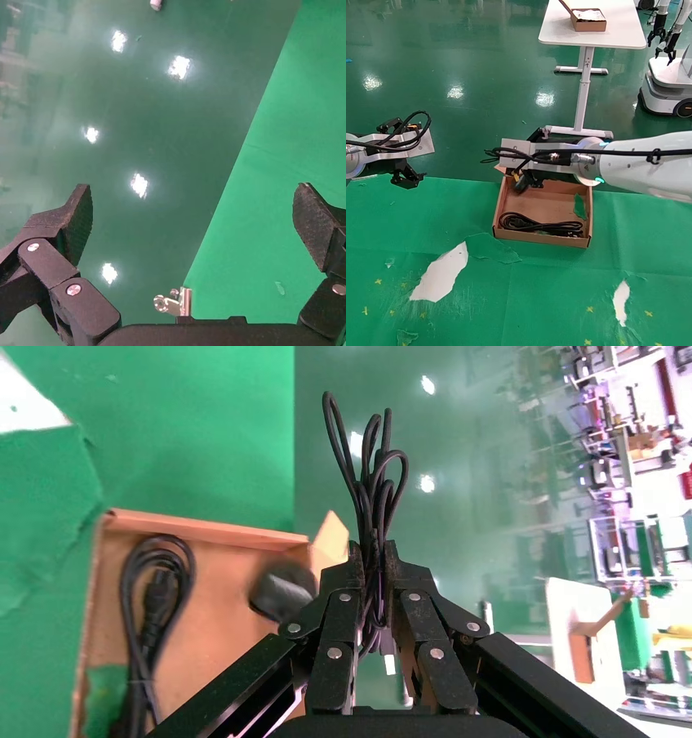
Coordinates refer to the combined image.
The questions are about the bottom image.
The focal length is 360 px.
> From the camera's point of view, how much farther is pixel (x=673, y=386) than pixel (x=156, y=684)?
316.2 centimetres.
> From the camera's point of view, how much farther is pixel (x=275, y=528) than the mouse @ (x=282, y=590)?
5.4 centimetres.
> From the camera's point of view, how much farther is pixel (x=341, y=536) than pixel (x=85, y=618)?
22.0 centimetres.
> From the camera's point of view, how much farther is pixel (x=627, y=517) than pixel (x=202, y=570)?
329.9 centimetres.
> Between pixel (x=85, y=618) and the mouse @ (x=282, y=590), how far is it?
15.5 centimetres.
> how far pixel (x=202, y=570) from pixel (x=627, y=517)
448.1 centimetres.
